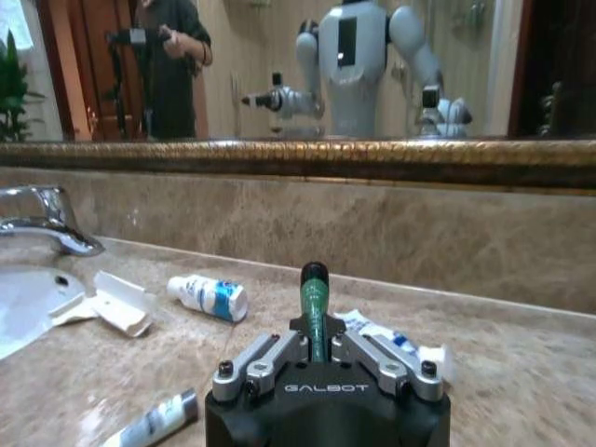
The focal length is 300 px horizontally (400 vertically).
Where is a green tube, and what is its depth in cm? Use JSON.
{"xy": [315, 277], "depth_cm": 25.9}
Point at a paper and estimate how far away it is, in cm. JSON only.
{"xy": [23, 34], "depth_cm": 134.0}
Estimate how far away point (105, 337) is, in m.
0.43
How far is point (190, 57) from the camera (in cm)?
154.7
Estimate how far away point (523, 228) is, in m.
0.40
